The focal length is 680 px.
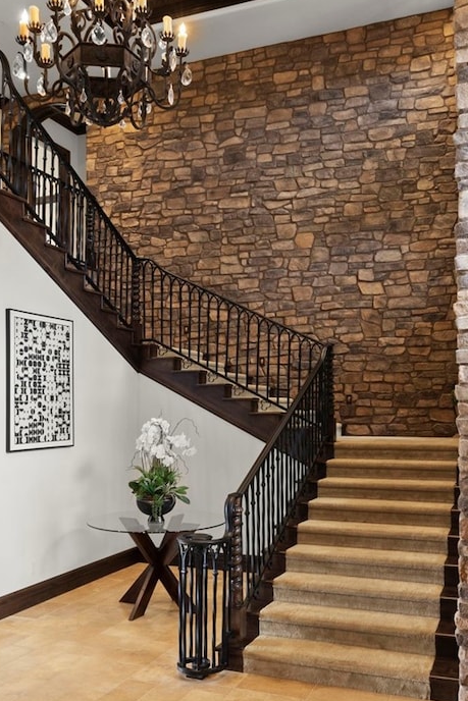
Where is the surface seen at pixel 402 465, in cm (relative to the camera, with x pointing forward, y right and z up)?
(544, 135, -93)

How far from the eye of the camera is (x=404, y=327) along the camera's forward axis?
729 cm

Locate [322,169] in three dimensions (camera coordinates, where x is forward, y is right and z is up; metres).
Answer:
(7.80, 1.00, 2.02)

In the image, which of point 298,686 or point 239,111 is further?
point 239,111

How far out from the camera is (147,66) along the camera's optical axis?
3.86m

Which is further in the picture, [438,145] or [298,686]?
[438,145]

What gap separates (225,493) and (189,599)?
2422 millimetres

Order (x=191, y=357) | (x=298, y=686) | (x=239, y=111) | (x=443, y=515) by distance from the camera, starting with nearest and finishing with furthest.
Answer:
(x=298, y=686), (x=443, y=515), (x=191, y=357), (x=239, y=111)

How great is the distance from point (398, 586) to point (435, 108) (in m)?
5.25

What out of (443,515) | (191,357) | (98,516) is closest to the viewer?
(443,515)

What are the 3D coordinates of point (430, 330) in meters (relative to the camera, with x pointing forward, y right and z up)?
(7.19, 2.07, 0.20)

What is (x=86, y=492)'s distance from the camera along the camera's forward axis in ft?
19.5

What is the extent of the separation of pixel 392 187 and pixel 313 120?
1226 mm

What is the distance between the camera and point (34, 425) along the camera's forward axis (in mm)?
5326

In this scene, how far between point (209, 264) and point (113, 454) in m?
2.83

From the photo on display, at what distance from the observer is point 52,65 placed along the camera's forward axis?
3.88 meters

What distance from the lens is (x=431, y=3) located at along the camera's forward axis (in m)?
7.24

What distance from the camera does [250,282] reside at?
8002 millimetres

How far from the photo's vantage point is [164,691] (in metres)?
3.67

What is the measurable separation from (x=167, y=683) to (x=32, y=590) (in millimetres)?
1837

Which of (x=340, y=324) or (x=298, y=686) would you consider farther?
(x=340, y=324)

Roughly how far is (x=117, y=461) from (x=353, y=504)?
246cm

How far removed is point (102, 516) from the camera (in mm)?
5586
